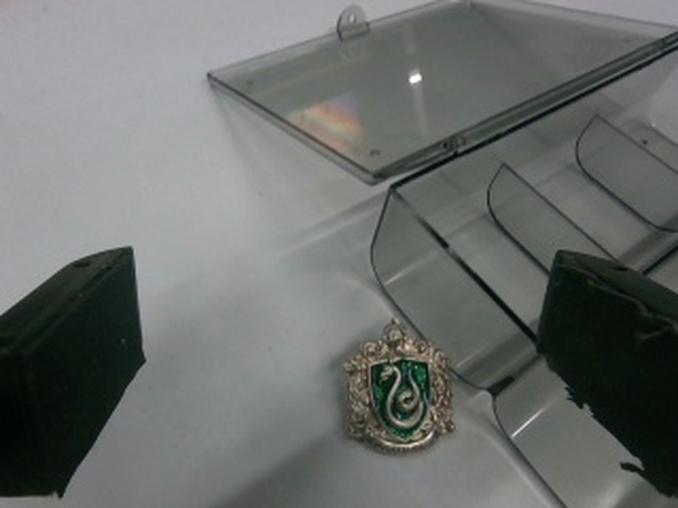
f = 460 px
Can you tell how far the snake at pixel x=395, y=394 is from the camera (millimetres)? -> Close to 139 mm.
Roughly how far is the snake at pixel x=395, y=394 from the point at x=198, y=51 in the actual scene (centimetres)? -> About 19.5 cm, straight-line.
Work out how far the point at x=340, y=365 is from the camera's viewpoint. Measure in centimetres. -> 15.1 cm from the camera.
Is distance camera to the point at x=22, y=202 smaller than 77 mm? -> No
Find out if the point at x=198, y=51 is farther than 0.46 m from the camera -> No
